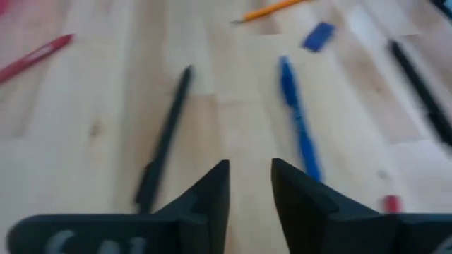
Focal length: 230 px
A person stands across from the camera looking straight at it. To that person, is the orange pencil @ column 255, row 14 on the right or left side of the red crayon @ column 51, row 48? Return JSON.
Answer:
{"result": "left"}
Which way, leftward or rightward in the camera's view, must the red crayon @ column 51, row 48 be slid to knock into the blue pen @ column 294, row 101? Return JSON.
Answer:
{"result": "rightward"}
Trimming the image upward from its lower edge, which of the red crayon @ column 51, row 48 or the blue pen @ column 294, row 101 is the first to be trimmed off? Return JSON.
Answer:
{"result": "the blue pen"}
If the image were rotated 180 degrees, which side would the blue pen @ column 294, row 101 be on, right or left? Return JSON.
Answer:
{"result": "left"}
